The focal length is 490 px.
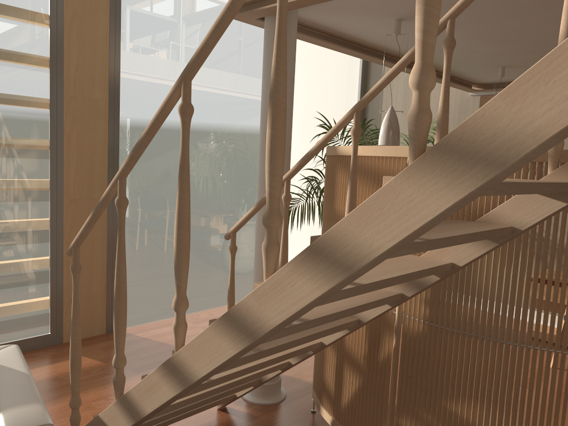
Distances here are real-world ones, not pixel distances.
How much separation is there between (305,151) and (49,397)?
12.3 ft

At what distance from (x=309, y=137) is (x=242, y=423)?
367 cm

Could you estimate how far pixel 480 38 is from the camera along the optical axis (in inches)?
138

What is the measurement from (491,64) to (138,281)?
367 centimetres

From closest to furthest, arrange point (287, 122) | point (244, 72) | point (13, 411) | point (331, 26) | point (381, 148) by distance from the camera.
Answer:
point (13, 411) < point (381, 148) < point (287, 122) < point (331, 26) < point (244, 72)

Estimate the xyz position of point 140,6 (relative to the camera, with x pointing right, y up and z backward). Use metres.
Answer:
(-1.21, 1.74, -4.14)

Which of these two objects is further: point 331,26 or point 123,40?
point 123,40

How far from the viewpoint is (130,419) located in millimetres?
1879

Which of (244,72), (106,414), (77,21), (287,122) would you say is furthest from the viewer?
(244,72)

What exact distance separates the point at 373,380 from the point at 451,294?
2.08 ft

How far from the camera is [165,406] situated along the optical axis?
178cm

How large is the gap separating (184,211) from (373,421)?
60.9 inches

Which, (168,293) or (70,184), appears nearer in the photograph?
(70,184)

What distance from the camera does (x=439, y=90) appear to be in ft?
18.9

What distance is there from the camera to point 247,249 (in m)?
5.31

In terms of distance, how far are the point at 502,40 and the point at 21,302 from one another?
13.2ft

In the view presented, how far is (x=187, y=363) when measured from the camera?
159 centimetres

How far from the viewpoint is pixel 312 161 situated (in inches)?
233

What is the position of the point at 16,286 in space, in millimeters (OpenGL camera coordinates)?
(-1994, -547, -3664)

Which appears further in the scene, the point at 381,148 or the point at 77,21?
the point at 77,21

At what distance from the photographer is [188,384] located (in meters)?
1.59

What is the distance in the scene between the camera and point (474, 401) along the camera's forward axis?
2075mm

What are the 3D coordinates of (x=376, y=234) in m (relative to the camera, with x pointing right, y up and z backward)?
(0.20, -0.05, -1.07)
